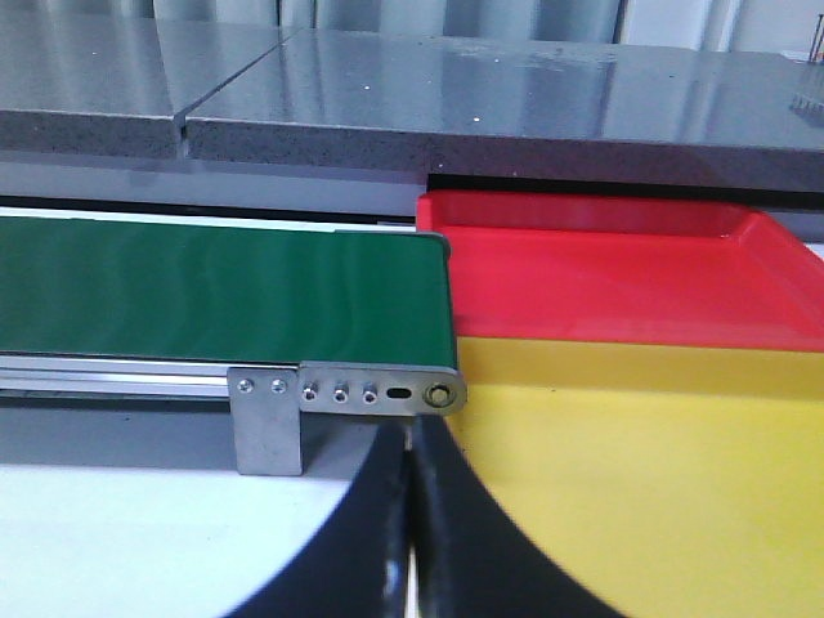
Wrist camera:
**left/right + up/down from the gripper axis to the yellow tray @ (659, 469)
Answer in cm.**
Go 13.1 cm to the right and 13.8 cm down.

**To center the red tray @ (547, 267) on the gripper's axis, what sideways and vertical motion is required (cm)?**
The sideways and vertical offset from the gripper's axis to the red tray @ (547, 267) is 11.4 cm to the right and 9.9 cm down.

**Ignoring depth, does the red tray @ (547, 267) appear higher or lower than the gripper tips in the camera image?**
In the camera image, the red tray @ (547, 267) appears higher than the gripper tips.

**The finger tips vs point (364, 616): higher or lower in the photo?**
The finger tips are higher in the photo.

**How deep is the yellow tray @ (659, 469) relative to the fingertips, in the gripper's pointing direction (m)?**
0.192 m in the pointing direction.

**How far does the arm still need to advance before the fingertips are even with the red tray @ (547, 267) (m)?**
0.423 m.

